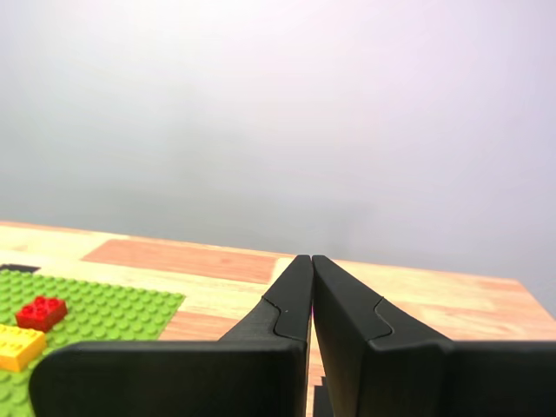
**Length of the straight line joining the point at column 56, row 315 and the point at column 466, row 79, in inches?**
39.3

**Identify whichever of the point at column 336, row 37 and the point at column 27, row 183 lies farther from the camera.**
point at column 27, row 183

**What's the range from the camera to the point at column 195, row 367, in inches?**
1.4

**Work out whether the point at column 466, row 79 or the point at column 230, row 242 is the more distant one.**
point at column 230, row 242

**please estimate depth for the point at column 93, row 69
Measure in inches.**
39.9

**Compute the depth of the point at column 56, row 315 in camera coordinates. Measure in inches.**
14.5

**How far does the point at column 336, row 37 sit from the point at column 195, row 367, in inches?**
39.1

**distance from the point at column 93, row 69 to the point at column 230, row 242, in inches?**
26.5

